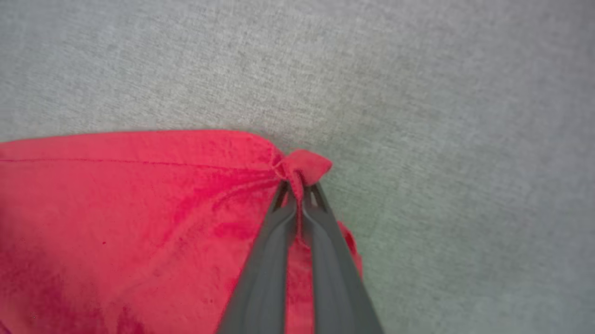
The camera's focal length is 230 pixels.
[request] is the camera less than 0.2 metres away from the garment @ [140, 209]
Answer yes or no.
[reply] Yes
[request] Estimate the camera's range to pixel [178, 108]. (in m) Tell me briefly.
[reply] The estimated depth of pixel [178, 108] from the camera is 0.109 metres.
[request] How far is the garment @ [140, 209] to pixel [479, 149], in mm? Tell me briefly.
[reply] Going straight from the garment @ [140, 209] to pixel [479, 149] covers 168 millimetres.
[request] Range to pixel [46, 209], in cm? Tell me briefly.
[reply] The distance between the lens and pixel [46, 209] is 11.8 centimetres.
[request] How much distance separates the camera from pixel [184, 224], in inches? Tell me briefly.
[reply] Pixel [184, 224] sits 4.4 inches from the camera.
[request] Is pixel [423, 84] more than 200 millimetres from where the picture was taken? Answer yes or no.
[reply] No
